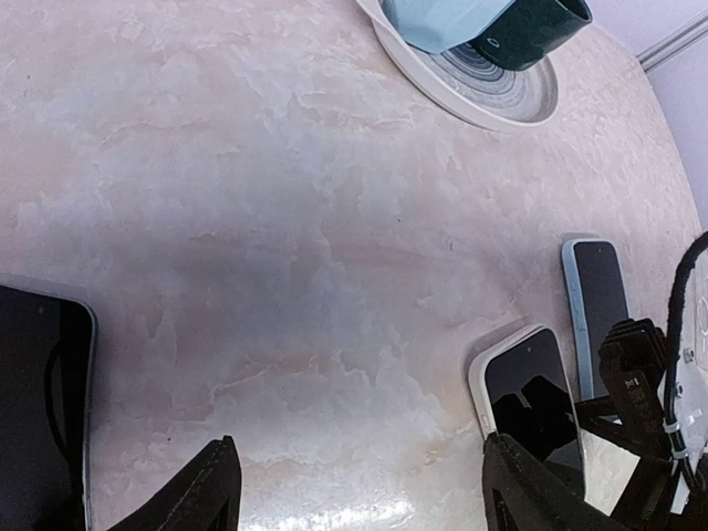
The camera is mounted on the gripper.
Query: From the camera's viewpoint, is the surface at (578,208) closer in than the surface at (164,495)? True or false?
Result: false
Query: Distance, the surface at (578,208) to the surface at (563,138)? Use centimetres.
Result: 7.2 cm
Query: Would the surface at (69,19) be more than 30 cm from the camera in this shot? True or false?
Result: false
